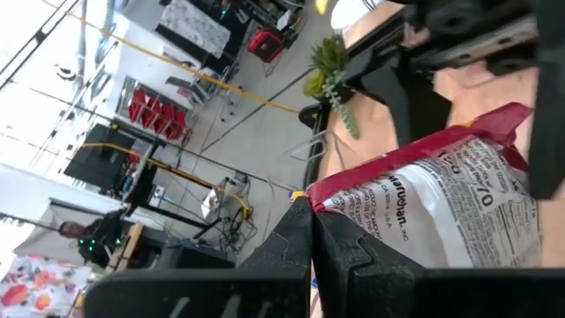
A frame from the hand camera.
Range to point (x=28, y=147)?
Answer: 3.41 m.
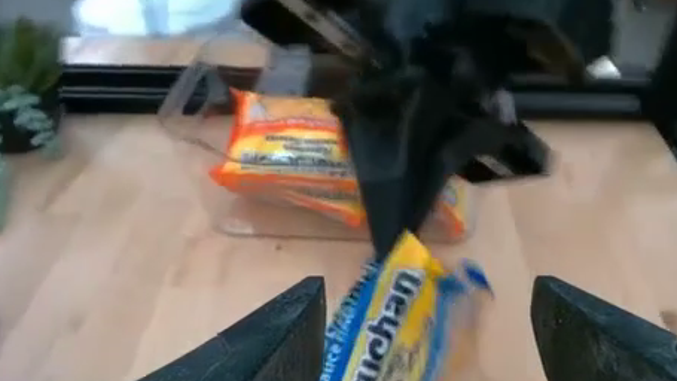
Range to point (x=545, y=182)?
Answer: 0.44 m.
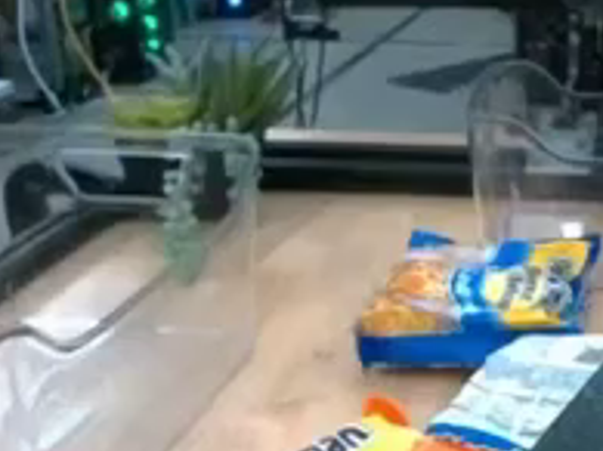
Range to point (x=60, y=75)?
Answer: 4.76 m.
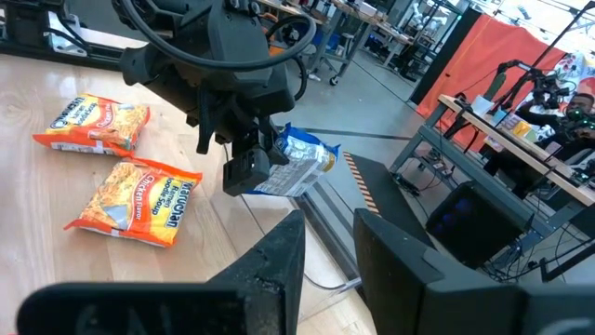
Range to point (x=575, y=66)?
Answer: 3.43 m.
